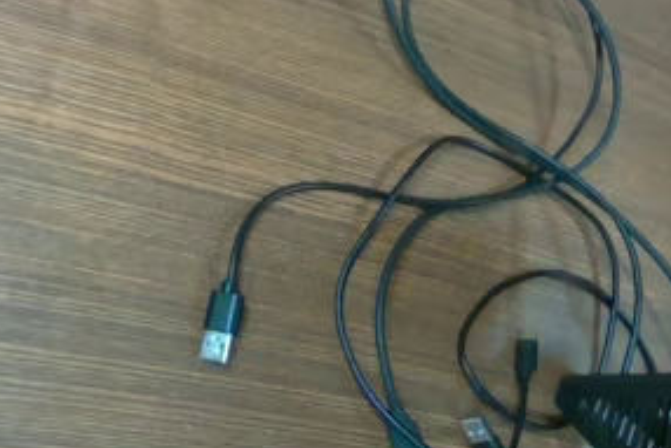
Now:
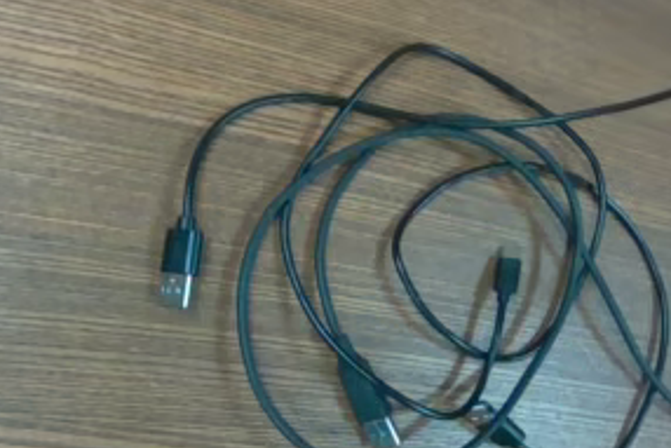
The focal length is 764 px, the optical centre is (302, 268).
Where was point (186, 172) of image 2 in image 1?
[230, 239]
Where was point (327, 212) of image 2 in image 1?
[347, 278]
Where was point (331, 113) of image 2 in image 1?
[354, 191]
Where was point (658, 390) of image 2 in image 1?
out of view
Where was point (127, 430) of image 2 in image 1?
out of view
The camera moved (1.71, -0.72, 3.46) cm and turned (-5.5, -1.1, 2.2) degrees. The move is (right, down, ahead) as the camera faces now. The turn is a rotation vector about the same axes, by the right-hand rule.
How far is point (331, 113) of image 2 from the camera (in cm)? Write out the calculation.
Same point in image 1: (354, 191)
Lens distortion: small
Corrected for the turn = (354, 191) rotated by (5.5, 1.1, -2.2) degrees = (365, 114)
Disparity in x = 365 - 331 = 34 px
Pixels from centre = 365 - 302 = 63 px
Depth = (focal length × move right - pixels from centre × move ahead) / disparity = (764 × 1.71 - 63 × 3.46) / 34 = (1306.44 - 217.98) / 34 = 1088.46 / 34 = 32.0 cm
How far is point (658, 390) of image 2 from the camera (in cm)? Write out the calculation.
Same point in image 1: out of view, so can't triangulate
Estimated depth ≈ 37.4 cm
